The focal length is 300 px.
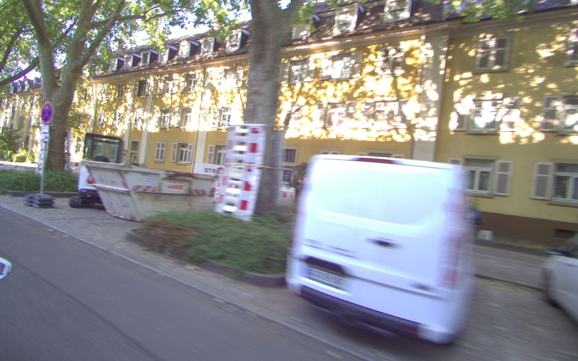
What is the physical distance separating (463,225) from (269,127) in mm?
4546

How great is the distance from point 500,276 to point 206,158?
20796mm

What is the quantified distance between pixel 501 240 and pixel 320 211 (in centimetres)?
1253

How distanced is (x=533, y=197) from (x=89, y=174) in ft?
56.6

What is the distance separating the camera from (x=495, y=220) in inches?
550

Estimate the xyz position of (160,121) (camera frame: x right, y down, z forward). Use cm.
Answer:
(-1181, -583, 2707)

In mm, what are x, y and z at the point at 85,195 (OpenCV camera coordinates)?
(-6189, 192, 8955)

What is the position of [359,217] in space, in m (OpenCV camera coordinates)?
(0.72, 0.29, 3.10)

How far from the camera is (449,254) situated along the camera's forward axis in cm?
271

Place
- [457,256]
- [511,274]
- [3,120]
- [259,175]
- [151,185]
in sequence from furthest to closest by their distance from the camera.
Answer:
[3,120] → [151,185] → [511,274] → [259,175] → [457,256]

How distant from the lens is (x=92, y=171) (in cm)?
812

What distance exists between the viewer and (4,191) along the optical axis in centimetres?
996

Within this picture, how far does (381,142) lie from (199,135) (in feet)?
48.2

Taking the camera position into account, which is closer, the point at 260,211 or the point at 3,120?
the point at 260,211

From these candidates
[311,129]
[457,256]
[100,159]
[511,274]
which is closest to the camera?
[457,256]

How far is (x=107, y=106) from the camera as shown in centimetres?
3185

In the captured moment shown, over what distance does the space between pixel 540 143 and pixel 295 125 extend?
1265 cm

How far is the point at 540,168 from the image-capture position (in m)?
13.2

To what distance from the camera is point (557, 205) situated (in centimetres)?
1290

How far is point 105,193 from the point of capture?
27.2 ft

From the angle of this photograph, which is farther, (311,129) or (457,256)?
(311,129)

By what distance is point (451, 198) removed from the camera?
110 inches

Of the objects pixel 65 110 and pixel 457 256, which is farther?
pixel 65 110
